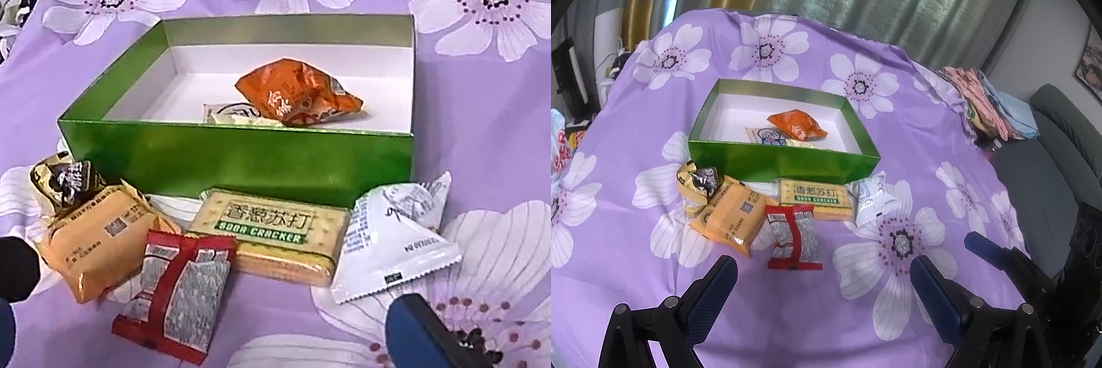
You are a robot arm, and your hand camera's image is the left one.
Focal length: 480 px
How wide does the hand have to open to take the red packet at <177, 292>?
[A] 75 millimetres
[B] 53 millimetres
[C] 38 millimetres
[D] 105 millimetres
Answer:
[B] 53 millimetres
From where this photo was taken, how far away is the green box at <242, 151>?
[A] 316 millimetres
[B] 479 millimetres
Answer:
[A] 316 millimetres
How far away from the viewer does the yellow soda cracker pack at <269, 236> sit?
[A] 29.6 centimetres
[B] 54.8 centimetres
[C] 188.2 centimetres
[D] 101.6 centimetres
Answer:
[A] 29.6 centimetres
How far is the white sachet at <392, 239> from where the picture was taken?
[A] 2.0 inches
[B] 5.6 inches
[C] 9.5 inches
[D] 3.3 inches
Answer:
[C] 9.5 inches
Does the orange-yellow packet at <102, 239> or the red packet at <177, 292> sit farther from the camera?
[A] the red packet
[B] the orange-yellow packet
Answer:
[B] the orange-yellow packet
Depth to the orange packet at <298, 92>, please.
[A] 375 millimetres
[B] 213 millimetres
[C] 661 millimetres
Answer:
[A] 375 millimetres
